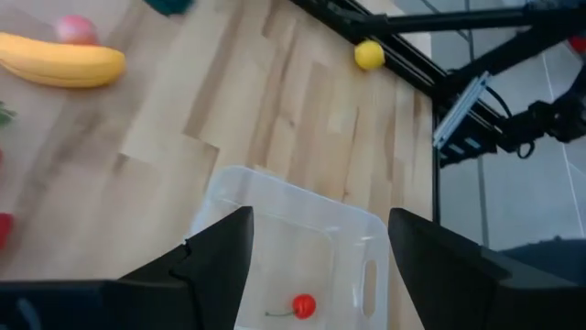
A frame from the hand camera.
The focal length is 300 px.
Query: Please estimate how far the tupperware at (x=292, y=247) lies from the banana at (x=62, y=60). Use centimetres. Digits only.
Result: 28.1
Query: What does the lemon at (x=368, y=55) measure across in centimetres? Digits only.
Result: 5.0
Query: Let me know the depth of the banana at (x=62, y=60). Use centimetres. Digits only.
Result: 24.6
Query: Given the lemon at (x=368, y=55) and the tupperware at (x=292, y=247), return the one closer to the camera.
Result: tupperware
